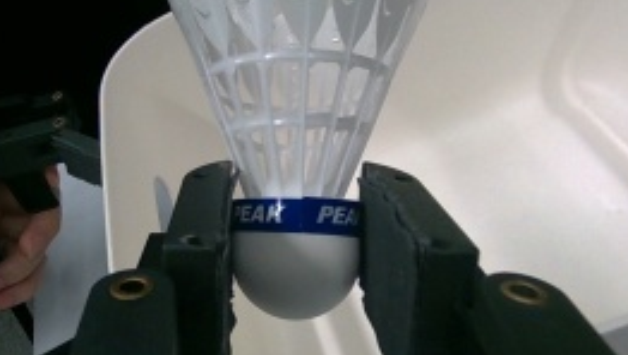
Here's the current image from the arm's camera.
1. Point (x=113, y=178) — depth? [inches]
Its depth is about 6.9 inches.
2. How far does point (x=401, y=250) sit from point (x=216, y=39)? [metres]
Just about 0.045 metres.
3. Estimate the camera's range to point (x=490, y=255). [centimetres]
28.5 centimetres.
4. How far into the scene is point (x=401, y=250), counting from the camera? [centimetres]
Point (x=401, y=250) sits about 7.8 centimetres away.
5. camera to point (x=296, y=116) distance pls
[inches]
Point (x=296, y=116) sits about 3.4 inches away.
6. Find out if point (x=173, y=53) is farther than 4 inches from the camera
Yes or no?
yes
